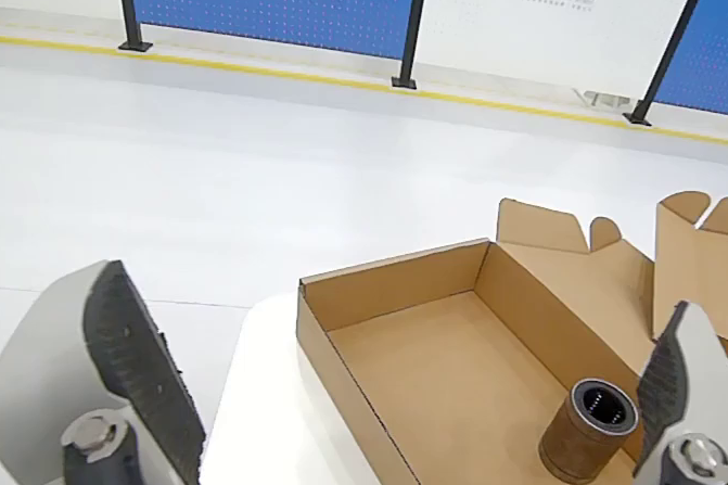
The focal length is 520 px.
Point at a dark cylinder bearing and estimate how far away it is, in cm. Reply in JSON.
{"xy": [598, 417], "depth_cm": 39.2}
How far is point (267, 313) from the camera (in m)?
0.474
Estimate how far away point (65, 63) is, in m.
2.233
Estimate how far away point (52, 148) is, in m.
1.757
